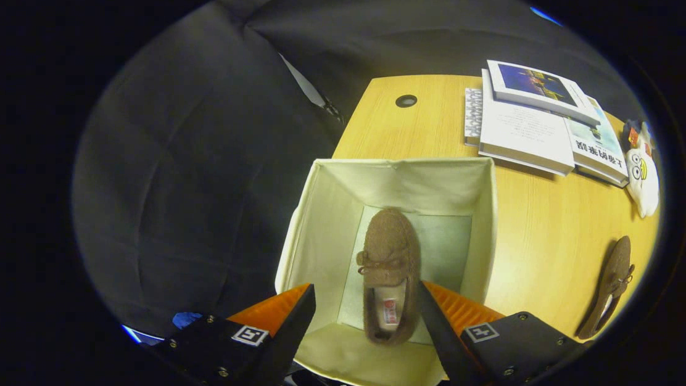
closer one (the open box at <324, 223>, the point at <260, 159>) ... The open box at <324, 223>
estimated depth of the bench at <541, 223> ... 0.20 metres
nearer the camera, the point at <271, 311> or the point at <276, 168> ... The point at <271, 311>
distance camera to the point at <458, 248> ... 0.27 metres
real distance the point at <276, 168> to the open box at <324, 223> ... 0.56 metres
the point at <438, 331> vs the point at <332, 335> farther ... The point at <332, 335>
camera range to the point at <435, 155> ... 0.36 metres
